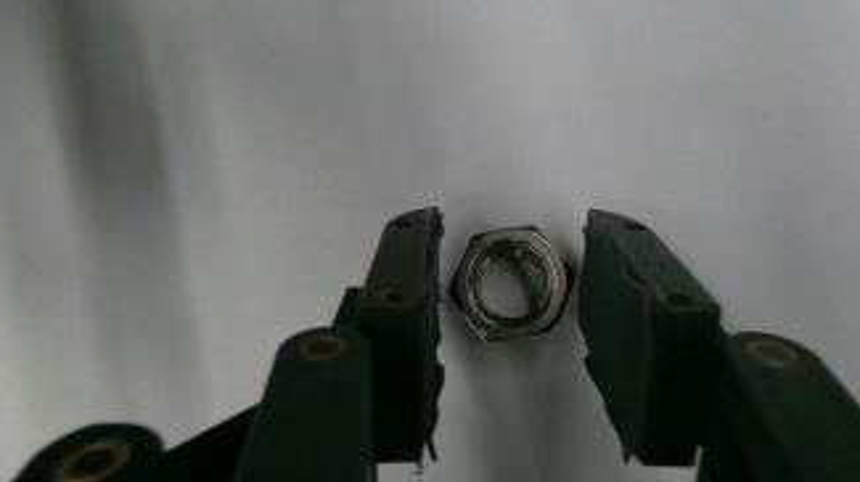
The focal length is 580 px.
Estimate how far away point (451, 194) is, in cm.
12.5
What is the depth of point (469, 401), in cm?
11.6
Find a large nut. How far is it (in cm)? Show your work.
Location: (519, 247)
Edges: (512, 229), (512, 337)
Apparent size = 337 - 229 = 108 px
True size: about 2.0 cm
Distance from the camera = focal length * true size / apparent size = 580 * 2.0 / 108 = 10.7 cm
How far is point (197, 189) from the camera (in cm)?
13.2
